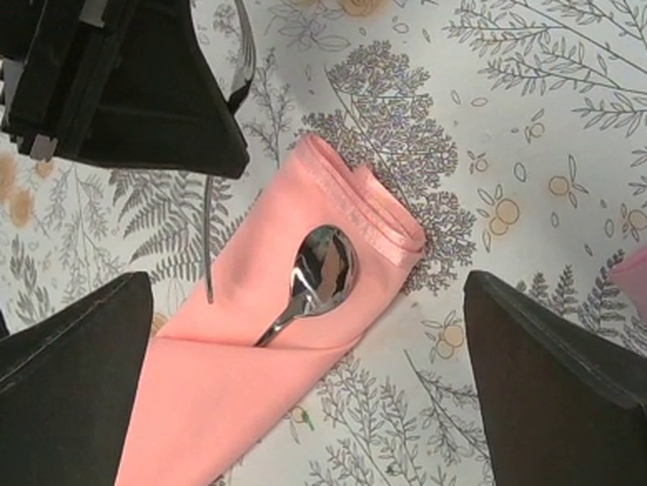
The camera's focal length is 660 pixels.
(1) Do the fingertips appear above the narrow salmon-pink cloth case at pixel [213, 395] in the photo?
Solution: Yes.
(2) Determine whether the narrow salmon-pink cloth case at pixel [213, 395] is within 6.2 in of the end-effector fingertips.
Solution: no
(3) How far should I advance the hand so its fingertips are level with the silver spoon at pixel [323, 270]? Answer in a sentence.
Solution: The gripper's remaining advance to be level with the silver spoon at pixel [323, 270] is 9.6 cm.
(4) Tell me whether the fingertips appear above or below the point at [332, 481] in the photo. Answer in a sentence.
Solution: In the photo, the fingertips are above the point at [332, 481].
